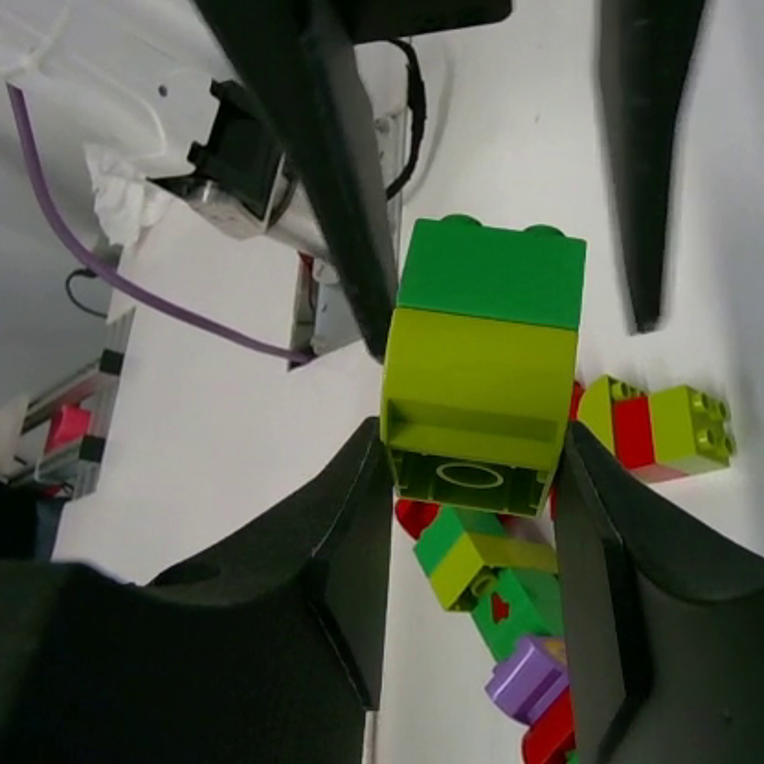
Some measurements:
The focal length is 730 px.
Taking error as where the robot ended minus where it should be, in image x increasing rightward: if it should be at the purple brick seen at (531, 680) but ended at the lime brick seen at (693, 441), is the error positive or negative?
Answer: Positive
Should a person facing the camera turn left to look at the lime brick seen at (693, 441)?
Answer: Yes
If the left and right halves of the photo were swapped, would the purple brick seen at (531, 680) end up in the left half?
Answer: Yes
